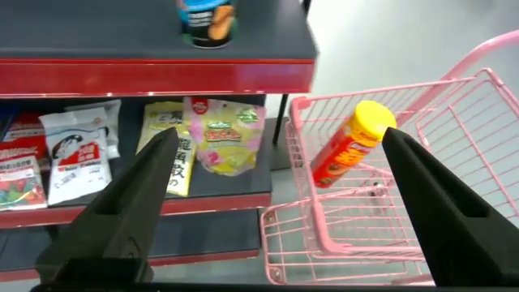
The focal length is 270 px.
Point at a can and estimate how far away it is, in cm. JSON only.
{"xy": [358, 137], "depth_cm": 42.7}
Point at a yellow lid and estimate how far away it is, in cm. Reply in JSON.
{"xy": [374, 116], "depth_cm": 41.6}
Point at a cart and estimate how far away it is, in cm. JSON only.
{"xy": [345, 226], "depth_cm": 115.0}
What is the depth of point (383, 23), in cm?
210.7
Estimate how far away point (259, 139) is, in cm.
58.5
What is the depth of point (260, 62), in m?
0.293
